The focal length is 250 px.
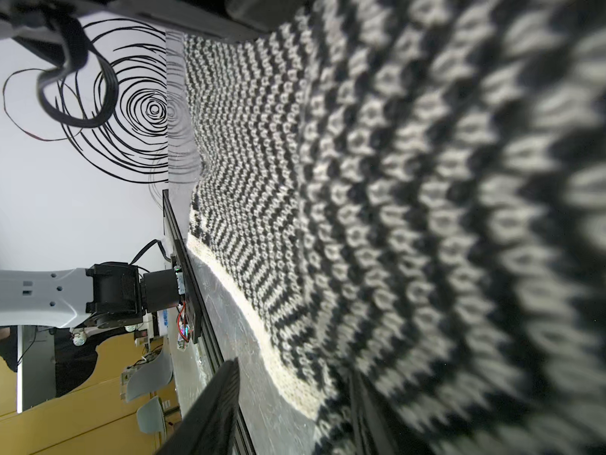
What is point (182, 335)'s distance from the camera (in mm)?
412

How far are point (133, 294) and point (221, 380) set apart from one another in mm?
396

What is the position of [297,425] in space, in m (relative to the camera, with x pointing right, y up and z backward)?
(-0.004, -0.116, -0.161)

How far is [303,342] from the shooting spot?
116mm

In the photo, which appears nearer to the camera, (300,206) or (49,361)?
(300,206)

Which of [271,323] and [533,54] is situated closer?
[533,54]

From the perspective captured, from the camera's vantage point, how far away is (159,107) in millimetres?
573

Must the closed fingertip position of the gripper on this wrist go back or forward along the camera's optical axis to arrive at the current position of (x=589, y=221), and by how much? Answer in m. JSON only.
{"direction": "back", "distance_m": 0.052}

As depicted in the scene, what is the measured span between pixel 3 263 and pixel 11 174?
0.763 feet

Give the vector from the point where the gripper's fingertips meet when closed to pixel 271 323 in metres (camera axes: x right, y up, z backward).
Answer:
(-0.015, 0.002, -0.043)

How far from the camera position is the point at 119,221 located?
0.661 metres

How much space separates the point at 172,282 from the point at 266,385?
0.967 ft

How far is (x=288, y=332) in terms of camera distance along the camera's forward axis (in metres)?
0.125

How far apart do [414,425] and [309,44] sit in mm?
114

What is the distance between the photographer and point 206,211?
0.207 metres

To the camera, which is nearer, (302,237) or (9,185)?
(302,237)

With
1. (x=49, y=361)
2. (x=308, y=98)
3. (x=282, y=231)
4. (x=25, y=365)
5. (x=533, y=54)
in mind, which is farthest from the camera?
(x=49, y=361)

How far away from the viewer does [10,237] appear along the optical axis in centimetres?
57.0

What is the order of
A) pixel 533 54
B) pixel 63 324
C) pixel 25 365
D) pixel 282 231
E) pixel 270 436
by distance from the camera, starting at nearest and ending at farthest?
pixel 533 54 < pixel 282 231 < pixel 270 436 < pixel 63 324 < pixel 25 365

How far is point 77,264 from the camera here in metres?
0.675

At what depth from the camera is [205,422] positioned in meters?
0.065

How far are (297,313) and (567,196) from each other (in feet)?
0.320

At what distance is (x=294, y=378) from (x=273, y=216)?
0.247 ft

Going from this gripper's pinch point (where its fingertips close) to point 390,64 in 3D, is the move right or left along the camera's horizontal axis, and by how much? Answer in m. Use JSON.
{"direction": "right", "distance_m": 0.022}

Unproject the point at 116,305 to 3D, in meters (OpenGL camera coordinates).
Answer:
(-0.275, -0.106, -0.365)

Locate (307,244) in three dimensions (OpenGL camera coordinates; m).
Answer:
(0.001, -0.006, -0.099)

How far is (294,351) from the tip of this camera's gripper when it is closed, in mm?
28
